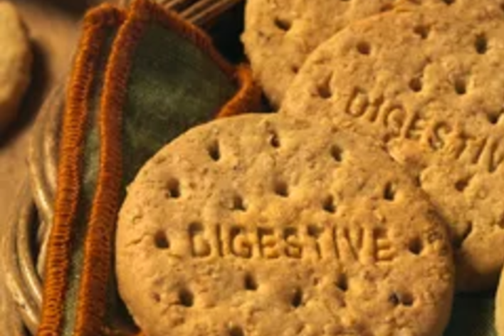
Measured from the camera, the round biscuit at pixel column 285, row 262 is 45.8 centimetres away.
